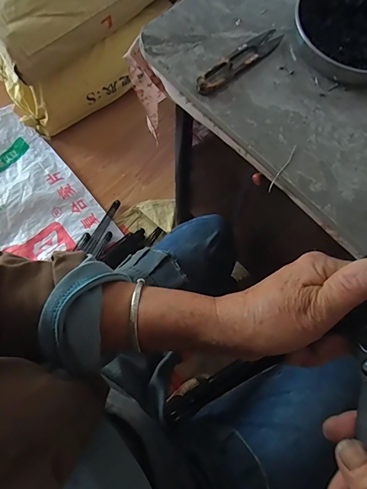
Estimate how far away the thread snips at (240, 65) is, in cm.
38.5
